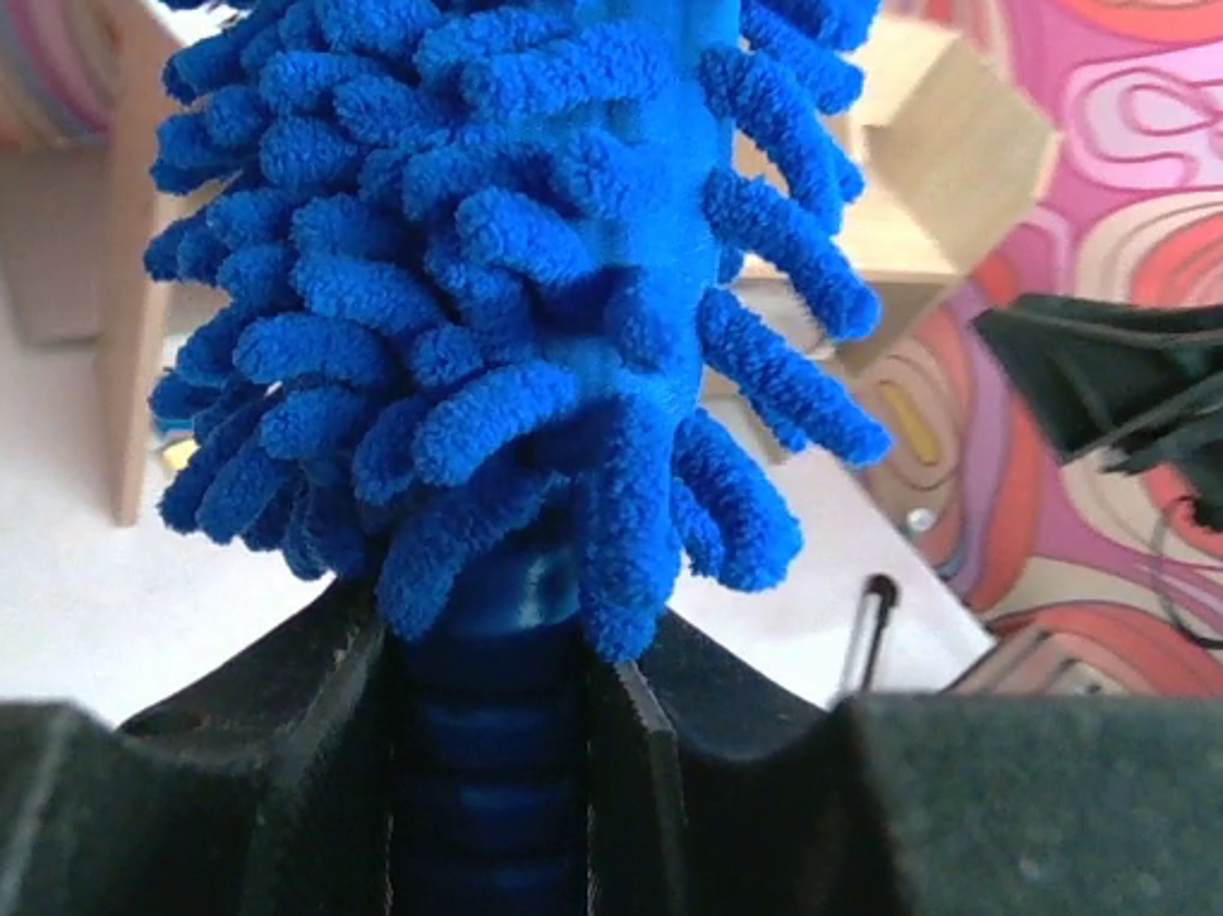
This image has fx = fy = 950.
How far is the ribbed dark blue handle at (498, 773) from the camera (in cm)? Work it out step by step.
Physical size: about 2.1 cm
Edge pixels: (394, 773), (583, 773)
Size in pixels = 583 - 394 = 189 px
Depth = focal length * physical size / size in pixels = 950 * 2.1 / 189 = 10.6 cm
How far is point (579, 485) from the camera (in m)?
0.095
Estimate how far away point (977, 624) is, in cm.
84.7
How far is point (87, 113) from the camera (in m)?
0.797
